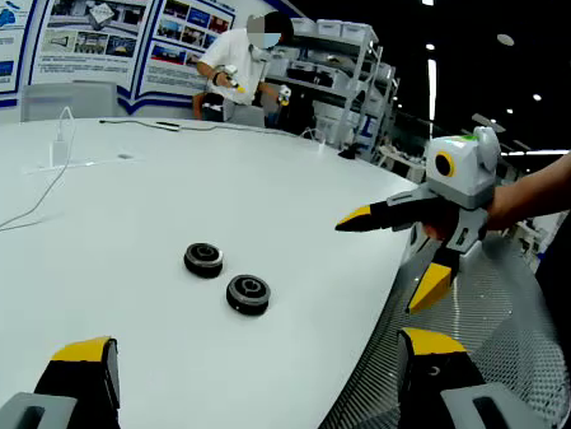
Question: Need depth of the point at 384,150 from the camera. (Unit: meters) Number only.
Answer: 5.148

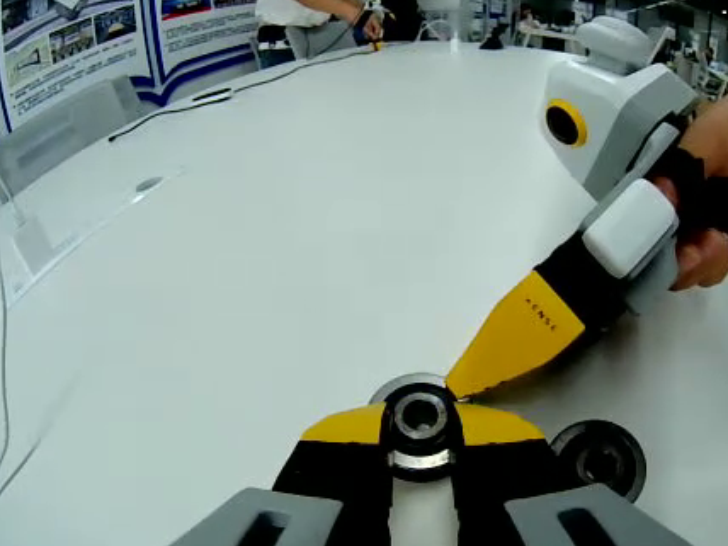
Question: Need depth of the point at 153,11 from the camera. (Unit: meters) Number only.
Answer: 1.428

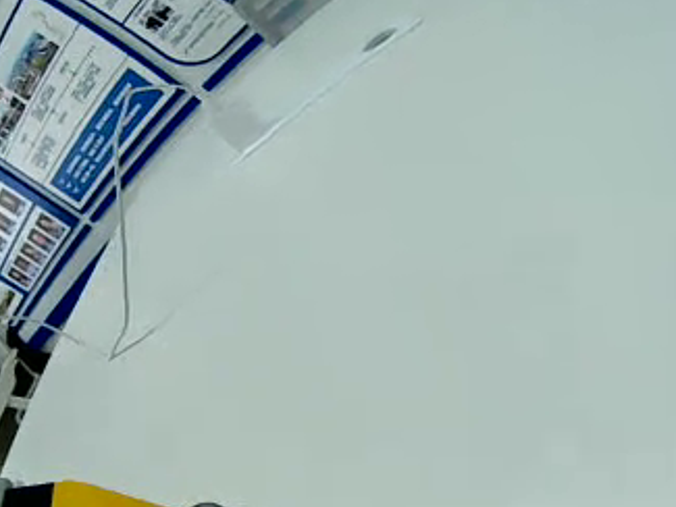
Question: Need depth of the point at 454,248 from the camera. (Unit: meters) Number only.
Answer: 0.158

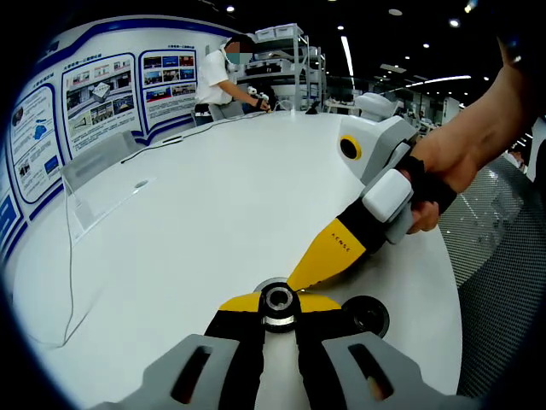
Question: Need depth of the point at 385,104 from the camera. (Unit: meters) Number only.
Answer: 0.132

